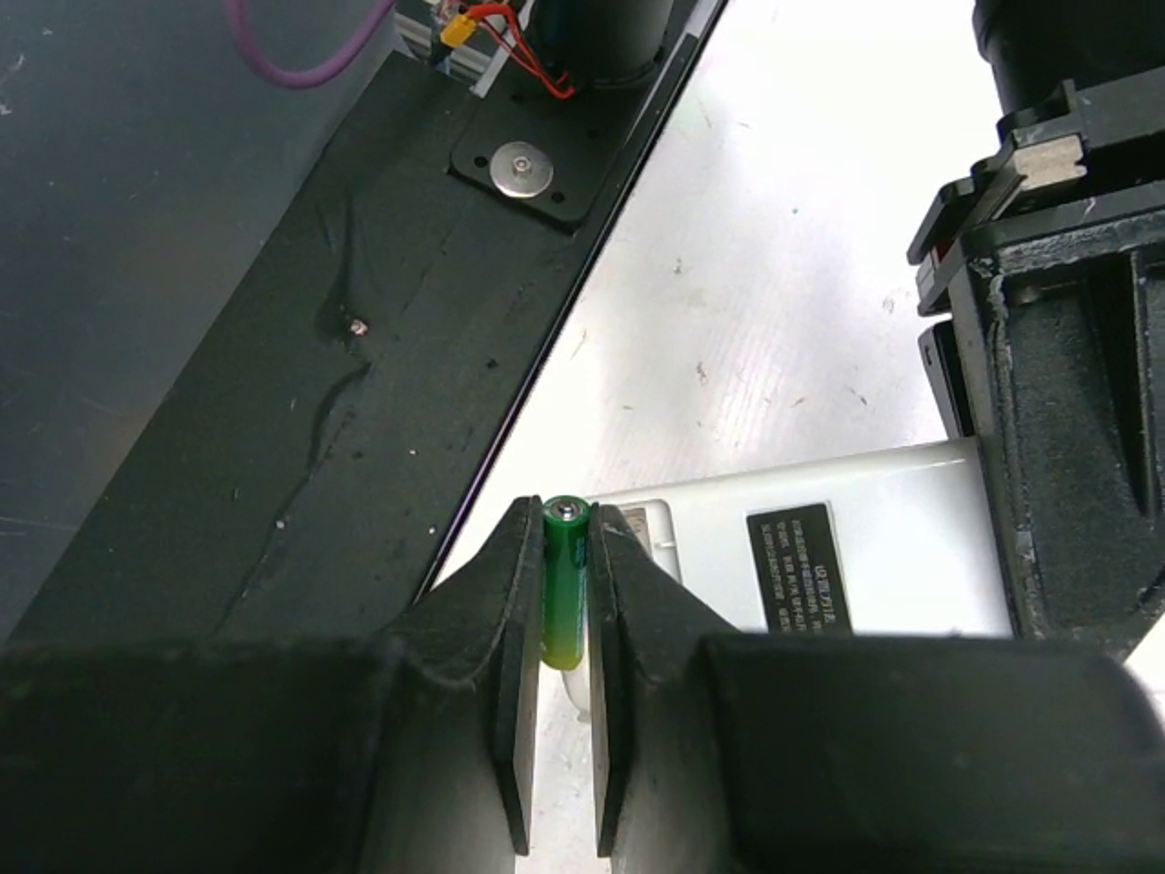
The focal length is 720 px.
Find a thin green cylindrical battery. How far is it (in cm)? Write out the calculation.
Pixel: (563, 609)
Edges: (567, 496), (567, 670)
Size in the image = 670 - 496 = 174 px
True size ≈ 3.6 cm
Depth = focal length × true size / size in the image = 720 × 3.6 / 174 = 14.9 cm
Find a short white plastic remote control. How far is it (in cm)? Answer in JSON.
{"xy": [912, 547], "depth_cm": 16.4}
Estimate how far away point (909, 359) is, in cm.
34.5
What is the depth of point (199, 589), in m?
0.281
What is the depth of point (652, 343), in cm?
33.1
